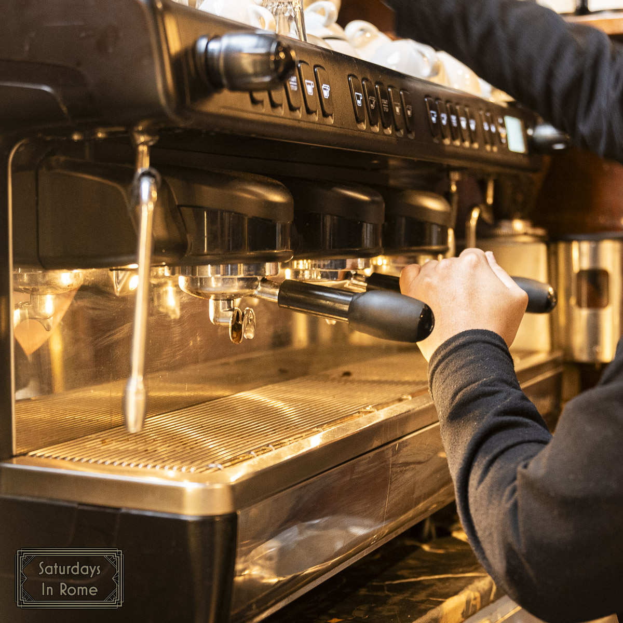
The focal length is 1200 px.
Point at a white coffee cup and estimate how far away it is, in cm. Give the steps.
Position in the image: (408, 58)
Edge pixels: (374, 52), (439, 65)
Size in pixels = √((439 - 374)² + (65 - 52)²) = 66 px
Physical size ≈ 7.5 cm
Distance from the camera = focal length · physical size / size in pixels = 1200 · 7.5 / 66 = 136.4 cm
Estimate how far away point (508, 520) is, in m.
0.966
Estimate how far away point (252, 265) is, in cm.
109.6
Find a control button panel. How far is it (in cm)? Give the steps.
Position in the image: (385, 108)
Edge pixels: (248, 93), (506, 130)
Size in pixels = √((506 - 248)² + (130 - 93)²) = 261 px
Physical size ≈ 25.5 cm
Distance from the camera = focal length · physical size / size in pixels = 1200 · 25.5 / 261 = 117.2 cm
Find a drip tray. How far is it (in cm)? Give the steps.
Position in the image: (236, 427)
Edge pixels: (27, 455), (423, 386)
Size in pixels = √((423 - 27)² + (455 - 386)²) = 402 px
Physical size ≈ 40.7 cm
Distance from the camera = focal length · physical size / size in pixels = 1200 · 40.7 / 402 = 121.5 cm
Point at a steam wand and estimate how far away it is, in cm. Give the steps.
Position in the image: (143, 286)
Edge pixels: (133, 430), (146, 134)
Size in pixels = √((146 - 133)² + (430 - 134)²) = 296 px
Physical size ≈ 23.1 cm
Distance from the camera = focal length · physical size / size in pixels = 1200 · 23.1 / 296 = 93.6 cm
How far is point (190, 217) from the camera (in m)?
1.053
